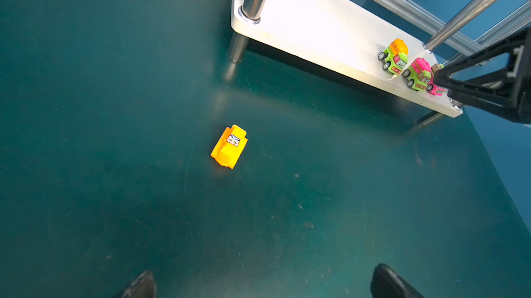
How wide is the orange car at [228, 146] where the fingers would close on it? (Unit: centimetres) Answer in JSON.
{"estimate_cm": 2.8}
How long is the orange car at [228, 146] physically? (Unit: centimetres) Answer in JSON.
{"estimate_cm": 4.5}
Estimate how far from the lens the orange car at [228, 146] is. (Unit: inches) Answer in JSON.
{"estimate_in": 9.1}
